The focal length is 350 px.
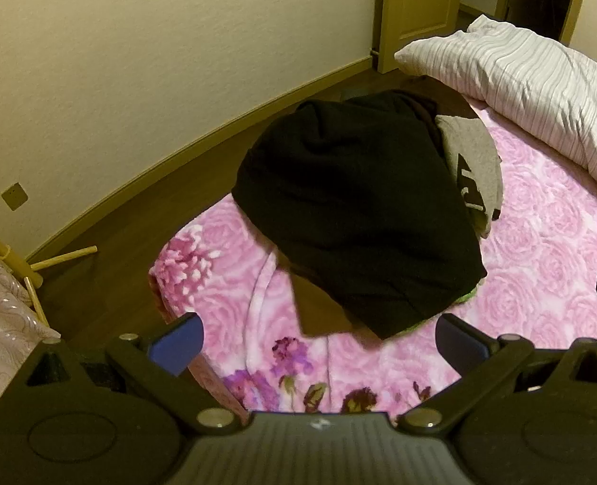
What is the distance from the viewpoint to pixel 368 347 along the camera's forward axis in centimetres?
41.4

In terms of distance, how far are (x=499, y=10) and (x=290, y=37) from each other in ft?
6.185

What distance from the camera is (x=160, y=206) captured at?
1.352 meters

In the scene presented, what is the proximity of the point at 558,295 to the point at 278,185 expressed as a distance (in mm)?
497

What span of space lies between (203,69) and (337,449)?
1.380 m

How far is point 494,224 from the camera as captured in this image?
571 mm

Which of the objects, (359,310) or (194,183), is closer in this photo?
(359,310)

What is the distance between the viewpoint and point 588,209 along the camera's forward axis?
57.7 centimetres

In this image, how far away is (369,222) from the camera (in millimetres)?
421

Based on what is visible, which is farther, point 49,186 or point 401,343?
point 49,186

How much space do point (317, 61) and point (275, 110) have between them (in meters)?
0.306

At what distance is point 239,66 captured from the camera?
1.283m

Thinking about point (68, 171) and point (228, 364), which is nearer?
point (228, 364)

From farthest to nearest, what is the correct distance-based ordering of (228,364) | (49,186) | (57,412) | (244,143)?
(244,143), (49,186), (228,364), (57,412)

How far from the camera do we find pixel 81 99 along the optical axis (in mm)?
953

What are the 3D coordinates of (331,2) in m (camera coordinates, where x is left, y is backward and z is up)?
(-0.126, -1.286, 1.041)

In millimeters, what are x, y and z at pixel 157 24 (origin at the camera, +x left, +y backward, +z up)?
(481, -955, 715)

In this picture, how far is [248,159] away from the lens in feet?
1.710

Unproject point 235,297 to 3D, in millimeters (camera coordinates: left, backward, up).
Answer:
(83, -460, -72)

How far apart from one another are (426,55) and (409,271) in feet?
2.100

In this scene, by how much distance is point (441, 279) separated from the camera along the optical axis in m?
0.395

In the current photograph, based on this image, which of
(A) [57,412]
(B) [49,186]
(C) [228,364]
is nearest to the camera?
(A) [57,412]

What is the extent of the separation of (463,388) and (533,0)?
3159 millimetres
